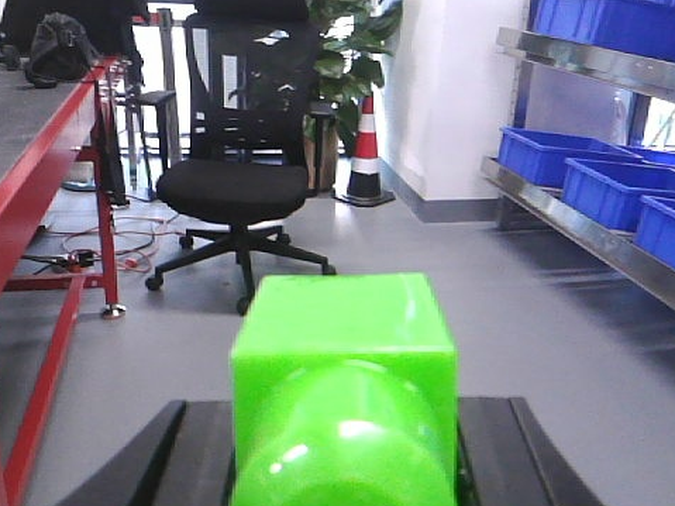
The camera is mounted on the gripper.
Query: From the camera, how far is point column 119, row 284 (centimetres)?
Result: roughly 266.9 cm
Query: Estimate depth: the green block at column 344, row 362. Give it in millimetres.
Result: roughly 89 mm
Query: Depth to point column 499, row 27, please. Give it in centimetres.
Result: roughly 312.0 cm
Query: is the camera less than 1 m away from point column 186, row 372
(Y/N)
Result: N
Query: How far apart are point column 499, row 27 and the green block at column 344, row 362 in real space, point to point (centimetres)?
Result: roughly 327.9 cm
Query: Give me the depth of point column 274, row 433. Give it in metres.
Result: roughly 0.081 m
